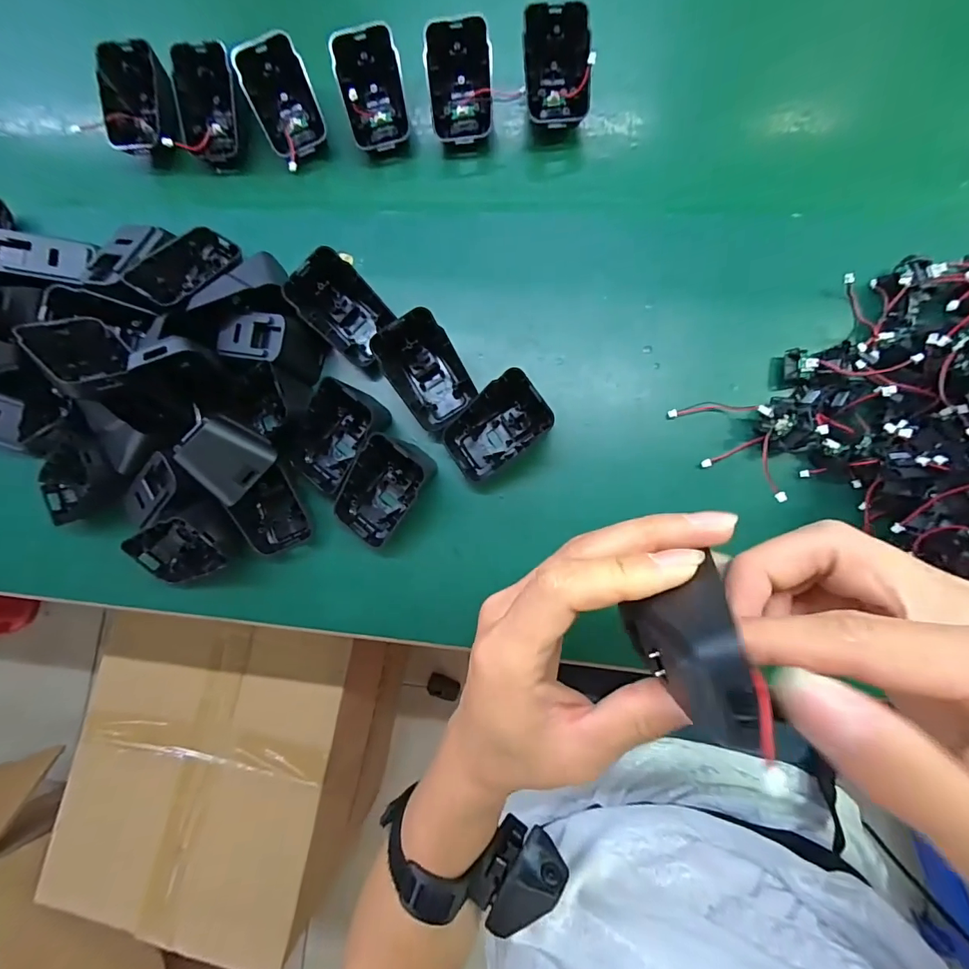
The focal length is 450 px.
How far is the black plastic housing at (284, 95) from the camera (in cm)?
32.1
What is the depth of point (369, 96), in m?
0.305
